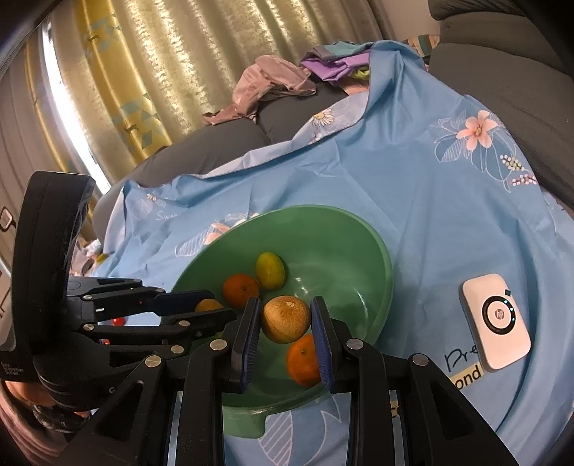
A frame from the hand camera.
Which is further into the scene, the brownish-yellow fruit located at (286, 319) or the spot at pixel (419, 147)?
The spot at pixel (419, 147)
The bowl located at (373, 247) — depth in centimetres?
16.0 cm
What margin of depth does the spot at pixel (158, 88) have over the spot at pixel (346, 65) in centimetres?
30.2 cm
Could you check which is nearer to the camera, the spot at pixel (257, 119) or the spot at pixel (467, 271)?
The spot at pixel (467, 271)
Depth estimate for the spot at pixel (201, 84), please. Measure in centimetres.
78.8 cm
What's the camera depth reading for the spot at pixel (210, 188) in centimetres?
60.6 cm
